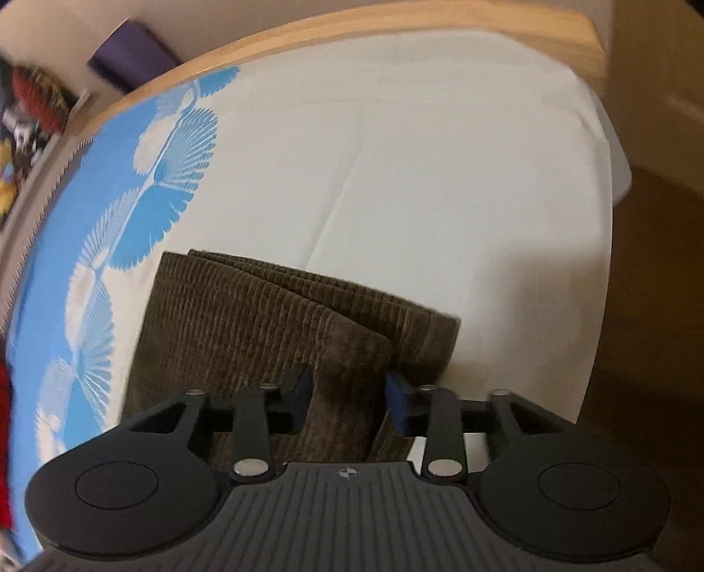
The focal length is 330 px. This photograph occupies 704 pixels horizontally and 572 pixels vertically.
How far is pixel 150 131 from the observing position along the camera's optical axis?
45.5 centimetres

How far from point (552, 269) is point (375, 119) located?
0.590 ft

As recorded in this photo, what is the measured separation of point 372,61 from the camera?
0.269 m

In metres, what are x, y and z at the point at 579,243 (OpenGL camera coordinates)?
(0.132, 0.030, -0.155)

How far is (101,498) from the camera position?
0.038 meters

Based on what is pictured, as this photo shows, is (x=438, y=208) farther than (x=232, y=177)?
No

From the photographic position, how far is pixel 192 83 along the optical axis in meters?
0.412

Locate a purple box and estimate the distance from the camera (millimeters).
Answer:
[131, 57], 682 millimeters

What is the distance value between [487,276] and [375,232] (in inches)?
3.00

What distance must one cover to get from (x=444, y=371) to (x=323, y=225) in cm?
12.9

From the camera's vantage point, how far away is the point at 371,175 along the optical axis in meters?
0.225

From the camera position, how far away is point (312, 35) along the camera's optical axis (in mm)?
284

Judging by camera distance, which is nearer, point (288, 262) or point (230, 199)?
point (288, 262)

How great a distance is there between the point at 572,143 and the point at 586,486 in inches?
8.57

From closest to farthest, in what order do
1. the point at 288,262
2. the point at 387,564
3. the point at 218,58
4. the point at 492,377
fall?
the point at 387,564, the point at 492,377, the point at 288,262, the point at 218,58

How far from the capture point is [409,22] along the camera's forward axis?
0.229m

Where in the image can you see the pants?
(247, 325)

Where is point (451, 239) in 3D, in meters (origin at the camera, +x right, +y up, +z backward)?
(0.059, 0.033, -0.187)

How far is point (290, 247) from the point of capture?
0.233 m
